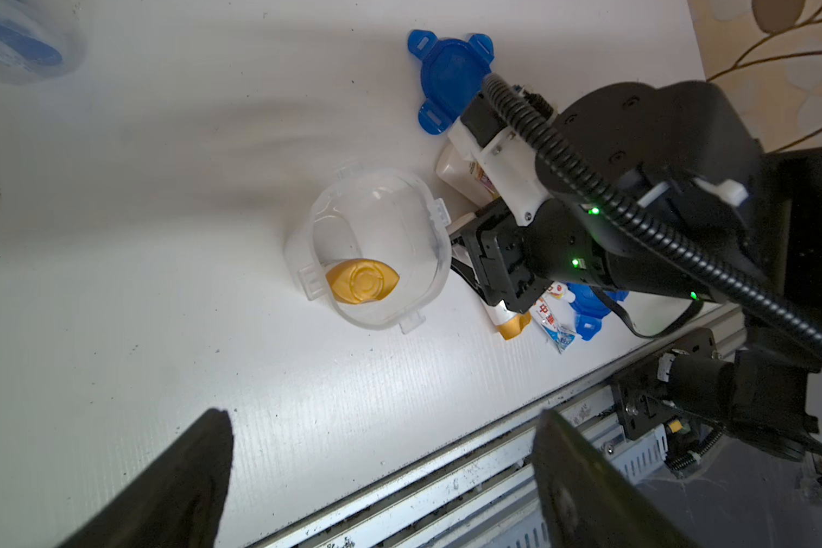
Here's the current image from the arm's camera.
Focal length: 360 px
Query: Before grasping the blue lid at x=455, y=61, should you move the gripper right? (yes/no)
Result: yes
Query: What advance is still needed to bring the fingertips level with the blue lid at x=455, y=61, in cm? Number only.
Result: 34.6
